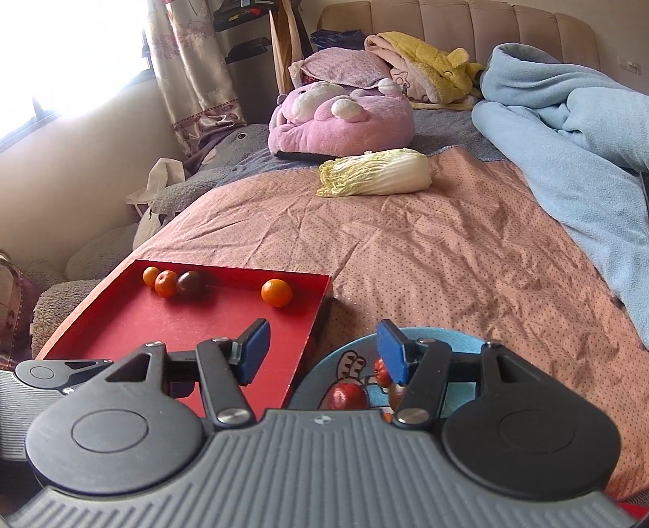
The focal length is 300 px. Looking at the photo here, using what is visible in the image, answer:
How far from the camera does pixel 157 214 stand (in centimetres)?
95.1

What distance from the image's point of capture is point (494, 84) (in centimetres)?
66.4

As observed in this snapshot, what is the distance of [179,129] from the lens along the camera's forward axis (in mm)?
1460

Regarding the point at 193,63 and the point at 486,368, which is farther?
the point at 193,63

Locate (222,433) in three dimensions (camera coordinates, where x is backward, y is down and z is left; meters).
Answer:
(-0.050, 0.035, 0.020)

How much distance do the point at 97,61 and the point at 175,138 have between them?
681mm

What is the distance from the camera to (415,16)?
134.8 cm

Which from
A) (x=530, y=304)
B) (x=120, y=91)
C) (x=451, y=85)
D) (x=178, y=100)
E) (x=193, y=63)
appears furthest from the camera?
(x=178, y=100)

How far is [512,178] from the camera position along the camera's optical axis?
0.491 metres

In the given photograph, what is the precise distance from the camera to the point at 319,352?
0.956 ft

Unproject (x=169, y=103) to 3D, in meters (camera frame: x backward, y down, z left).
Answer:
(-1.358, -0.824, 0.846)

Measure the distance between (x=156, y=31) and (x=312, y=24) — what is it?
964 millimetres

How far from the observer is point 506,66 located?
55.4 centimetres

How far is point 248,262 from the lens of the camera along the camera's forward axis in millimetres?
434

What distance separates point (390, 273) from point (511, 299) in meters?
0.149

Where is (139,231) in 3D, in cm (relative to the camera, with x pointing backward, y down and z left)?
(-102.2, -8.8, 71.5)

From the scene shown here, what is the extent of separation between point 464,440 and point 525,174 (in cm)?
59.2

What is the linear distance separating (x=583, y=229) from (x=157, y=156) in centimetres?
173.5

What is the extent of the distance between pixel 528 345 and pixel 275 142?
68.0 centimetres

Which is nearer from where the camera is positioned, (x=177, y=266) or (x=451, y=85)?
(x=177, y=266)

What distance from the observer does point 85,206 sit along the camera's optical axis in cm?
104.3

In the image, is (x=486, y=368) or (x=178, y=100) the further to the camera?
(x=178, y=100)

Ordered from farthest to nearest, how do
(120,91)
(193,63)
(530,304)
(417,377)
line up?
(193,63) → (120,91) → (530,304) → (417,377)
